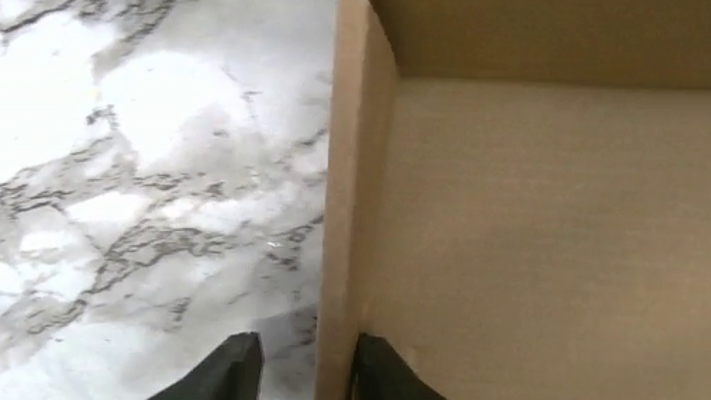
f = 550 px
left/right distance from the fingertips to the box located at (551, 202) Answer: 63 mm to the right
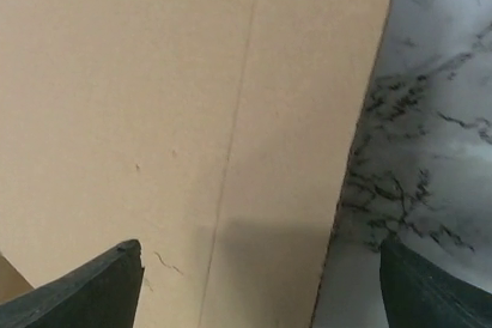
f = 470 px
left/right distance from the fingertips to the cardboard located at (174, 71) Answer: 33 mm to the left
